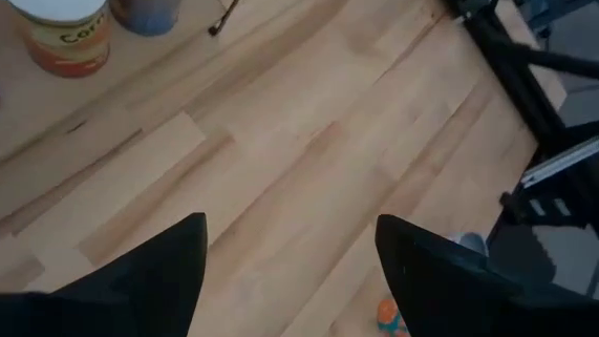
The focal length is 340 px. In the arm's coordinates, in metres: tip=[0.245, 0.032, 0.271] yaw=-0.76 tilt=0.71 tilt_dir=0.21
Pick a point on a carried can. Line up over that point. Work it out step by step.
Carried can: pixel (145, 0)
Spot straight below the gripper: (160, 242)
Gap right in the image ≈ -0.042 m
Gap up in the image ≈ 0.197 m
Image right, in the arm's axes = (cos(yaw), sin(yaw)) = (cos(-0.76), sin(-0.76)) = (0.725, -0.689)
Image up, in the arm's axes = (-sin(yaw), cos(yaw)) = (0.689, 0.725)
Move = gap right × image right + gap up × image up = -0.042 × (0.725, -0.689) + 0.197 × (0.689, 0.725) = (0.105, 0.172) m
Target = tip + move = (0.245, 0.032) + (0.105, 0.172) = (0.350, 0.204) m
Distance to move = √(0.105² + 0.172²) = 0.202 m
Lined up before moving (within 0.02 m)? 0.202 ≥ 0.02, so no
